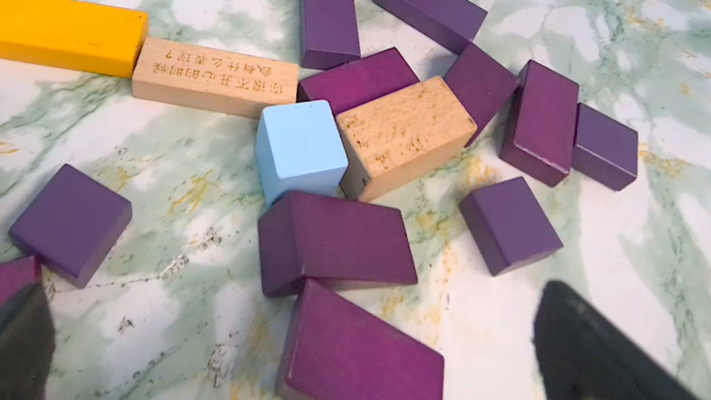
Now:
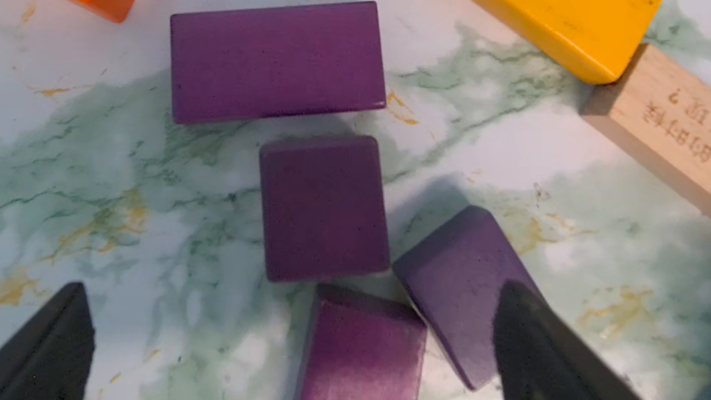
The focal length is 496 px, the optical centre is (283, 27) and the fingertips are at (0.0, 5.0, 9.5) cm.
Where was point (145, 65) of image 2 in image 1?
out of view
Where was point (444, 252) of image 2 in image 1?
[40, 204]
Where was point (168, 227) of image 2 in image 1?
out of view
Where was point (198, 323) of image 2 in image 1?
out of view
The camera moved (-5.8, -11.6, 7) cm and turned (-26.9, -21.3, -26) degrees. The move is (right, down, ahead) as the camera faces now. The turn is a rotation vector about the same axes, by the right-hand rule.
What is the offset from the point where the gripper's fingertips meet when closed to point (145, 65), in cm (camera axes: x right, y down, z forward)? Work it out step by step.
Match in image 1: out of view, so can't triangulate
Estimated depth ≈ 15.2 cm
Right of the camera = (x - centre x) · depth / focal length = (145 - 283) · 15.2 / 496 = -4.2 cm
Down from the camera = (y - centre y) · depth / focal length = (65 - 27) · 15.2 / 496 = 1.2 cm
Offset = (right, down, depth) - fingertips = (-4.2, 1.2, 15.2) - (0.0, 5.0, 9.5) = (-4.2, -3.8, 5.7) cm
Between the fingers? no
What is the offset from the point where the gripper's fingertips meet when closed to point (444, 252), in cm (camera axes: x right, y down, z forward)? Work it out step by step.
Match in image 1: (40, 204)
Lens distortion: small
Corrected for the turn = (40, 204) rotated by (26.9, 21.3, 26) degrees = (244, -107)
Shift in y = -107 - 252 = -359 px
Pixels from centre = -107 - 27 = -134 px
Depth = (focal length · move down - pixels from centre · move ahead) / shift = (496 · (-11.6) - (-134) · 7) / (-359) = (-5753.6 - (-938)) / (-359) = -4815.6 / (-359) = 13.4 cm
Right of the camera ≈ 4.3 cm
Down from the camera ≈ 5.7 cm
Offset = (right, down, depth) - fingertips = (4.3, 5.7, 13.4) - (0.0, 5.0, 9.5) = (4.3, 0.7, 3.9) cm
Between the fingers? no
